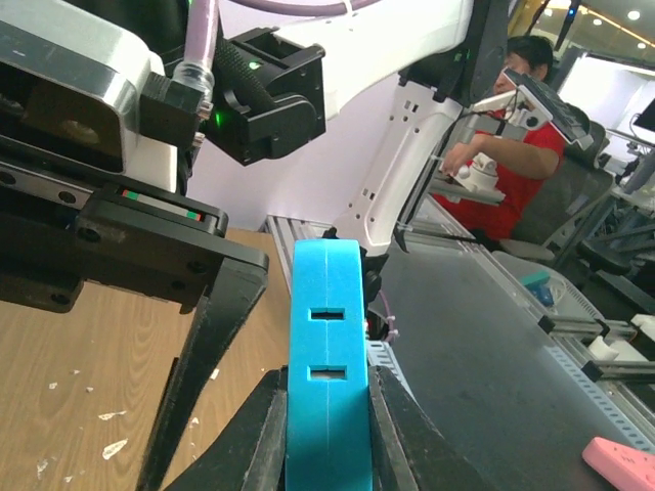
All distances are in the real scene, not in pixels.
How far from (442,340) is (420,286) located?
0.480 feet

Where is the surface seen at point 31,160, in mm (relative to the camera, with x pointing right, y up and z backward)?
(-108, 33, -145)

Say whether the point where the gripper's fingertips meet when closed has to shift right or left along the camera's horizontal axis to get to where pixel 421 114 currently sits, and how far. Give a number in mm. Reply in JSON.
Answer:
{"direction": "right", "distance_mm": 97}

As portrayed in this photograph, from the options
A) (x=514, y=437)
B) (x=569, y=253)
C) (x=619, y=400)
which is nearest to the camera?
(x=514, y=437)

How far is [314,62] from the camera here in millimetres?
249

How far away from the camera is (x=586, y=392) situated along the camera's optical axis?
2.131ft

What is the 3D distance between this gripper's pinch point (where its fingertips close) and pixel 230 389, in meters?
0.379

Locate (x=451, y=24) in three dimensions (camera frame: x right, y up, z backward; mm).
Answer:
(106, 191, -337)

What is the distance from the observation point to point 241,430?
0.064m

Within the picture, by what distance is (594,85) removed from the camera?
2985 mm

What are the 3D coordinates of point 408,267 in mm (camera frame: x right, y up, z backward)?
(170, -36, -826)

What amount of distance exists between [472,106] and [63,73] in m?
0.403

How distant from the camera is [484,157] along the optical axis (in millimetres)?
1483

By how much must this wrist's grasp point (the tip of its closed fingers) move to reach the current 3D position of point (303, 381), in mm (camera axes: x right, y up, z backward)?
(-5, 8, 15)

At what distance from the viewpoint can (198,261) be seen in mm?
157

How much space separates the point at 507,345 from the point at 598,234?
2818 millimetres

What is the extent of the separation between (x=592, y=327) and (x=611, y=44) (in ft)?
9.978

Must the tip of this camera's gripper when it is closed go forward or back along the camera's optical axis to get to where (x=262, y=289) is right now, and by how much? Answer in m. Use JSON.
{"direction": "forward", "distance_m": 0.058}

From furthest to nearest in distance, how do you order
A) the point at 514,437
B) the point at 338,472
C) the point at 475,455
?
the point at 514,437 > the point at 475,455 > the point at 338,472

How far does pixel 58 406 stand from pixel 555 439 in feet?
1.928

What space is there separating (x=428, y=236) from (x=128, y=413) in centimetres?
78.5

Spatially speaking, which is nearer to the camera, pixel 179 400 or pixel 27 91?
pixel 27 91

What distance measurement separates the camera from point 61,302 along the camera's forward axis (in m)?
0.170

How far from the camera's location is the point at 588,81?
2997 mm

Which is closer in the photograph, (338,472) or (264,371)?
(338,472)

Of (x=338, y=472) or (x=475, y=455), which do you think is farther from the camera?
(x=475, y=455)

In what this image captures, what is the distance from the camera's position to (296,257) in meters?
0.095
